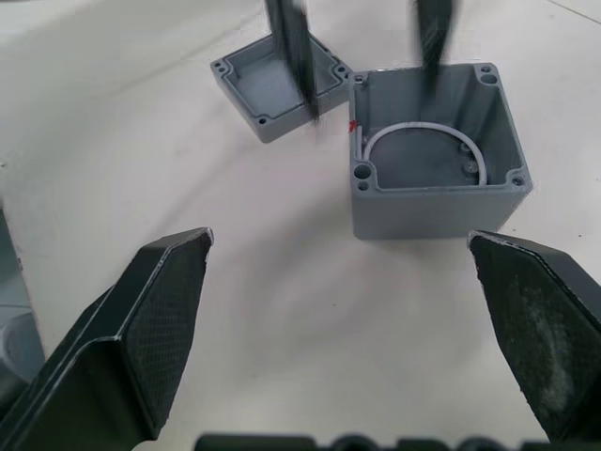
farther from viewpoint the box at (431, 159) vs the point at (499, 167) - the box at (431, 159)
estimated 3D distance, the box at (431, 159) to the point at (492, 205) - 0.054 metres
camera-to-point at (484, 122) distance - 0.179 metres
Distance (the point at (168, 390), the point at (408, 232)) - 0.132 metres
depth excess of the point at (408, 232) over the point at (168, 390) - 0.103 metres
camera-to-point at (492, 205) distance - 0.146 metres
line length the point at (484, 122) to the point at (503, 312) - 0.125 metres
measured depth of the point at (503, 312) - 0.084 metres
